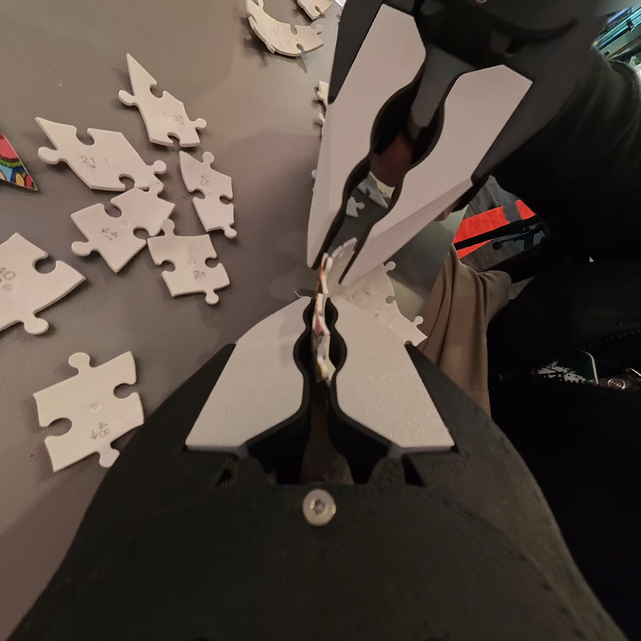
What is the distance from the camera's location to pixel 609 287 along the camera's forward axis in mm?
245

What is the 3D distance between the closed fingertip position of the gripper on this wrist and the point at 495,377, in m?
0.224

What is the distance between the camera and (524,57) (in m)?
0.101

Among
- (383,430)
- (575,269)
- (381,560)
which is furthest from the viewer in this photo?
(575,269)

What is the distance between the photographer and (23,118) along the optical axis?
0.101m

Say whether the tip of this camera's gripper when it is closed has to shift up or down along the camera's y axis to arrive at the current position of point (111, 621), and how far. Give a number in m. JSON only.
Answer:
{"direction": "down", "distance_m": 0.052}

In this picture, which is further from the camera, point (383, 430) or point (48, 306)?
point (48, 306)

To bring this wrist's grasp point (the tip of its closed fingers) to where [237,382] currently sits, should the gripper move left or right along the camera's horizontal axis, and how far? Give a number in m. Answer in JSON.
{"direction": "left", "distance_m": 0.025}

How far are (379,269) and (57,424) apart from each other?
16.5 centimetres

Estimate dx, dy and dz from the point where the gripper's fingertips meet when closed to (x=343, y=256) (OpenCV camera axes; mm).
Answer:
(10, -19, -20)

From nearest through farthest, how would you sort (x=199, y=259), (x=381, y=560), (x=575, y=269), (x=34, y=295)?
(x=381, y=560) < (x=34, y=295) < (x=199, y=259) < (x=575, y=269)

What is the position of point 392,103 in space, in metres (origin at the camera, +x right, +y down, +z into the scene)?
(0.029, -0.087, 0.107)

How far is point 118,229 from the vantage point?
0.363 feet

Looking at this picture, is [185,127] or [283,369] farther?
[185,127]

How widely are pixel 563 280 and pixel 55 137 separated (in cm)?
40.3

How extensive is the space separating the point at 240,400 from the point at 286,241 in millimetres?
112

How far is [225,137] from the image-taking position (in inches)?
5.99

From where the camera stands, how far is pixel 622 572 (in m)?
0.172

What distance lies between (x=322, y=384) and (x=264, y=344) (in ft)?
0.101

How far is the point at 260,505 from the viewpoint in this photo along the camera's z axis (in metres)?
0.049

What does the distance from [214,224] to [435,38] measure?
0.125m

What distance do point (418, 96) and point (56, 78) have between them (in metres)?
0.156

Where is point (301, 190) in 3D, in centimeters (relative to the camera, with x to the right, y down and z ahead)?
(-1.2, -8.6, 17.8)

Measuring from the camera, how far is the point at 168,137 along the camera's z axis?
130 mm

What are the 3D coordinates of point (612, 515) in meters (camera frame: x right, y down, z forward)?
(0.195, 0.130, 0.179)

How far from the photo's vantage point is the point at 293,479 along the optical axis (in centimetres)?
13.4
